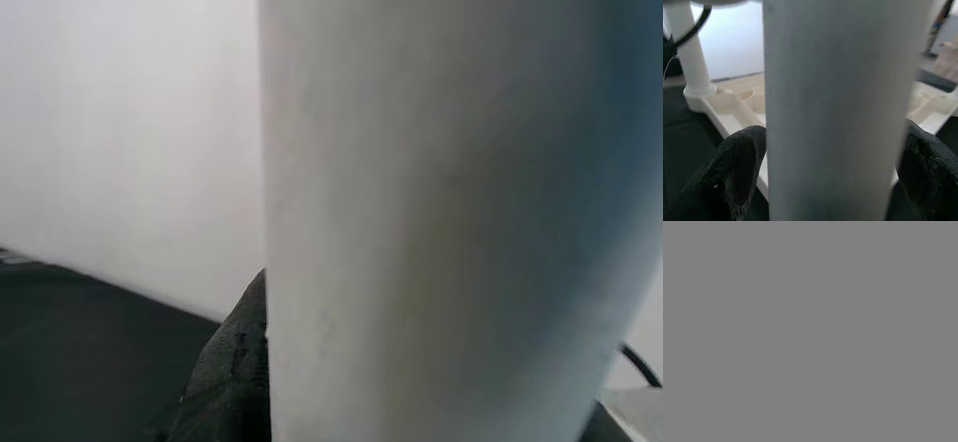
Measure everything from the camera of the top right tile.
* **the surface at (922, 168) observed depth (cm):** 7
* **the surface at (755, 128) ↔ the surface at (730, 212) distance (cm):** 4
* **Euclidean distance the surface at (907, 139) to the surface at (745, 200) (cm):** 7
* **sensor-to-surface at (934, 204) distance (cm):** 6
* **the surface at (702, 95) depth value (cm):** 35
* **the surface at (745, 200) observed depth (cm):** 7
